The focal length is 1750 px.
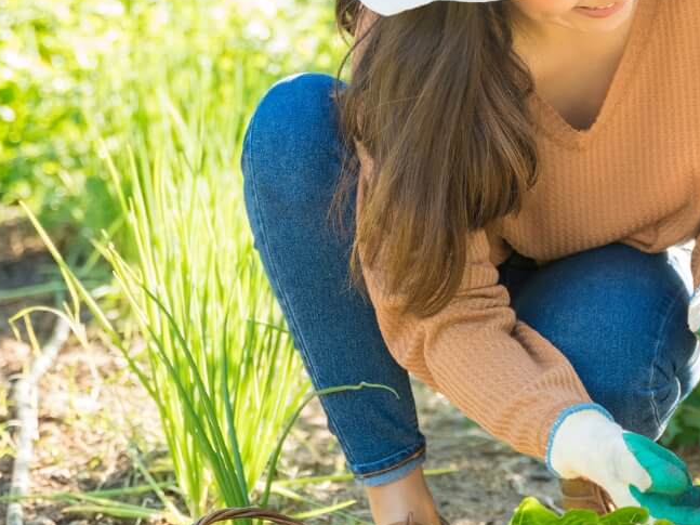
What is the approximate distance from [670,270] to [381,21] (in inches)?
20.5

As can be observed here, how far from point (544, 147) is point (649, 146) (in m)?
0.14

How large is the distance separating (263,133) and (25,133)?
235cm

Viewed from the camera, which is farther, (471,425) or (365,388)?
(471,425)

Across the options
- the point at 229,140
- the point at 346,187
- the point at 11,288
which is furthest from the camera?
the point at 11,288

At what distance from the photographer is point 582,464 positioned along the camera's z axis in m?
1.83

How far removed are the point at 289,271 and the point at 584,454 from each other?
55 centimetres

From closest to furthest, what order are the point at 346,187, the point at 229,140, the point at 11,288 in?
the point at 346,187, the point at 229,140, the point at 11,288

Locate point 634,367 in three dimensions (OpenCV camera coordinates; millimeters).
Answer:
(348, 129, 2123)

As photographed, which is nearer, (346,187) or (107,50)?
(346,187)

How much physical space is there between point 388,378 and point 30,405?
0.92 metres

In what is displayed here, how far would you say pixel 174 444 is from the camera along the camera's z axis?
2.49 meters

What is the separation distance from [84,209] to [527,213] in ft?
6.23

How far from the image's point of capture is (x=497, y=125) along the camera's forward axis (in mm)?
1981

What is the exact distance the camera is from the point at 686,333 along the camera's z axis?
222 centimetres

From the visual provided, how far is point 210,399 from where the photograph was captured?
233 centimetres

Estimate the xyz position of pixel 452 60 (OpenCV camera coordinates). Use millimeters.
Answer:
(113, -223, 1917)

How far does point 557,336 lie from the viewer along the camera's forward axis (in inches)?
84.2

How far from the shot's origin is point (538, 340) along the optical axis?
6.80 ft

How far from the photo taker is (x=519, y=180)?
2.09 m

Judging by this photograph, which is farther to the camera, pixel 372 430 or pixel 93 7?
pixel 93 7

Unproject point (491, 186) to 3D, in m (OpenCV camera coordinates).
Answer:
(0.17, -0.09, 2.04)

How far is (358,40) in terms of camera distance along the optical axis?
2.07 meters
